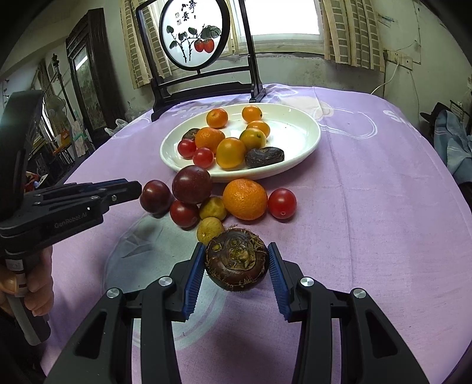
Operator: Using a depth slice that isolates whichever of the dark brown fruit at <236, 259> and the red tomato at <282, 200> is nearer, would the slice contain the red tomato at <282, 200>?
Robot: No.
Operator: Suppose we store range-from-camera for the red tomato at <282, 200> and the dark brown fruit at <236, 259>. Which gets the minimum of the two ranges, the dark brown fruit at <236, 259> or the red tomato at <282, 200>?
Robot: The dark brown fruit.
